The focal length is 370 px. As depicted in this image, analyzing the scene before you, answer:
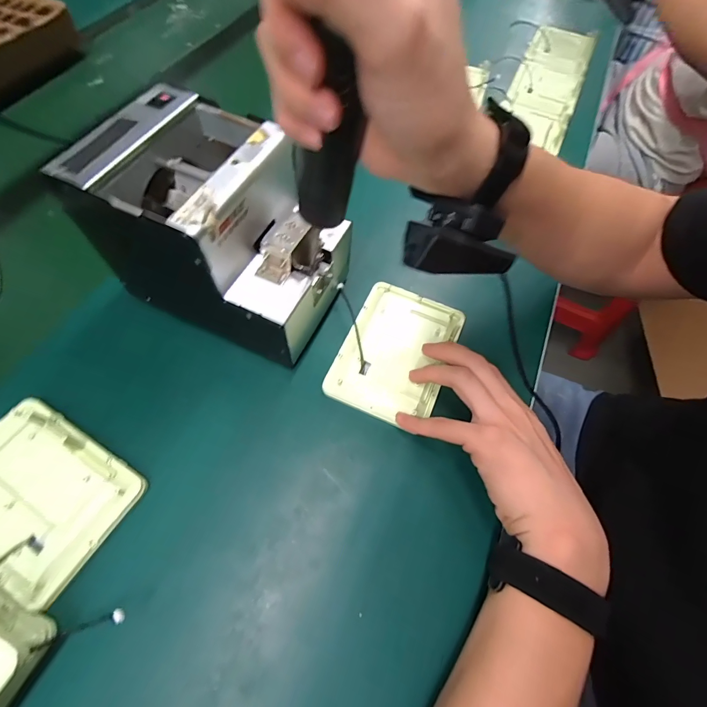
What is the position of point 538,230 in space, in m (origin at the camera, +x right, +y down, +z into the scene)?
(0.131, -0.087, 0.261)

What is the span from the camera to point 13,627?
236 millimetres

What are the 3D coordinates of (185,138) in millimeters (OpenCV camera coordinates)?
(-140, -179, 306)

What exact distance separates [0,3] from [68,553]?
2.684ft

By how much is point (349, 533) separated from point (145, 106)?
0.36 metres

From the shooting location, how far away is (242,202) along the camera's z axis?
26.0cm

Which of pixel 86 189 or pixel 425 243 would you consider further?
pixel 86 189

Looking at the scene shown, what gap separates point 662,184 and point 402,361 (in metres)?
0.83

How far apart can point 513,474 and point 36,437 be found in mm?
364

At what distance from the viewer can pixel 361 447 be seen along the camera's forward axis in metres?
0.32

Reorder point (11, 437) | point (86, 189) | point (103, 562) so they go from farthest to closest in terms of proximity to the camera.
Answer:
point (11, 437) → point (103, 562) → point (86, 189)

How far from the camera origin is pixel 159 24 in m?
0.67

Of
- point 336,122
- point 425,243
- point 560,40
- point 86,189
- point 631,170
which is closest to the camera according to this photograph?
point 336,122

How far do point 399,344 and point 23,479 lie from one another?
31.8 cm

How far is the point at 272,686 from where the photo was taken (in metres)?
0.24

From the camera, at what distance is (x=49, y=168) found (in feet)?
0.80

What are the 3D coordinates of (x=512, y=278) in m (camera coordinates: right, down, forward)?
(0.157, -0.074, 0.362)

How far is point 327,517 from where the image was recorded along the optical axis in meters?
0.29

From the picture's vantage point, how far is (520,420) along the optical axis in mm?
277

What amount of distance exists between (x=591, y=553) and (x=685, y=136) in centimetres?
90.0

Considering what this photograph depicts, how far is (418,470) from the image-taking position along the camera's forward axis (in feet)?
1.02

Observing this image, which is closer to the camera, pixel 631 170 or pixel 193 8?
pixel 193 8

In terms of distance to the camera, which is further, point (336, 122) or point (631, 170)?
point (631, 170)
